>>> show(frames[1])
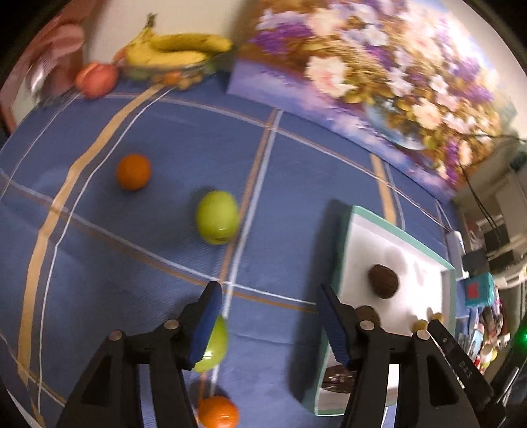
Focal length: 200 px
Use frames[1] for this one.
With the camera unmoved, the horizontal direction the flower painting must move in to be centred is left.
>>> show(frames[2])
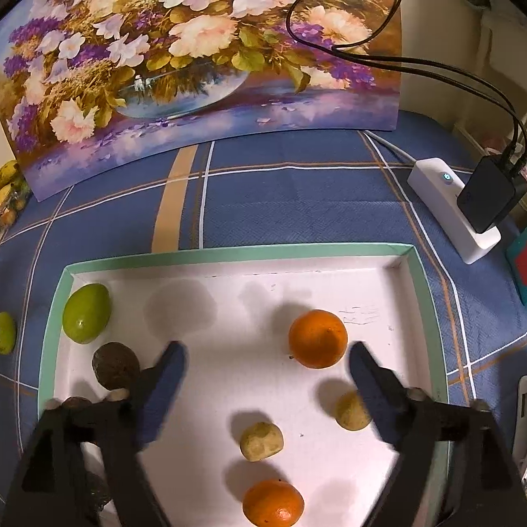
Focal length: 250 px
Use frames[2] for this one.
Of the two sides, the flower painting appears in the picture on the left.
